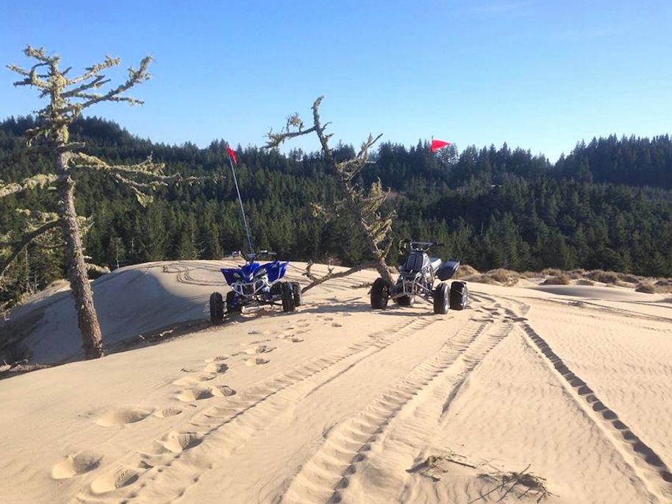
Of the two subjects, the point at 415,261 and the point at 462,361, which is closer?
the point at 462,361

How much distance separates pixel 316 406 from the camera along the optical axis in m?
5.42

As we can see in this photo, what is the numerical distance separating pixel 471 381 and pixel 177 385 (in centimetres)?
373

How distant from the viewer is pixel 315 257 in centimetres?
6104

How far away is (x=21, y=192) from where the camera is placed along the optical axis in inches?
389

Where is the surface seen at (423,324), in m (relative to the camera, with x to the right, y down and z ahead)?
(1.90, 1.57, 10.64)

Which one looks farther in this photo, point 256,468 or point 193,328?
point 193,328

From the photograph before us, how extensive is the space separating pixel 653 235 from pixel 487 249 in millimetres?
24019

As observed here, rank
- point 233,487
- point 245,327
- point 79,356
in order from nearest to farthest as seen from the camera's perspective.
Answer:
point 233,487
point 245,327
point 79,356

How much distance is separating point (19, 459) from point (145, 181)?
813 centimetres

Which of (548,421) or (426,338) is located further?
(426,338)

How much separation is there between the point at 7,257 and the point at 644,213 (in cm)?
8777

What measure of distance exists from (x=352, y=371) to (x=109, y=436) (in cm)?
317

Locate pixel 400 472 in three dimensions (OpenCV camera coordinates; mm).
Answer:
(502, 1718, 3806)

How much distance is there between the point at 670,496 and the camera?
3.45 metres

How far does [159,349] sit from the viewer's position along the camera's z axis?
355 inches

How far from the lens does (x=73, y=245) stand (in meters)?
10.5

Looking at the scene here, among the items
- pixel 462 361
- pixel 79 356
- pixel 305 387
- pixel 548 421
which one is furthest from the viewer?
pixel 79 356

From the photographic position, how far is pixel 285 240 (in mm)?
64365

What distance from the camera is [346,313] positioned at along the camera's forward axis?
40.5 ft

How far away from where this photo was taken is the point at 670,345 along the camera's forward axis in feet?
27.3

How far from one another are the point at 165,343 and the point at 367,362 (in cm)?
494

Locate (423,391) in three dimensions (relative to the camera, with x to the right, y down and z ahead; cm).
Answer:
(104, 166, 585)
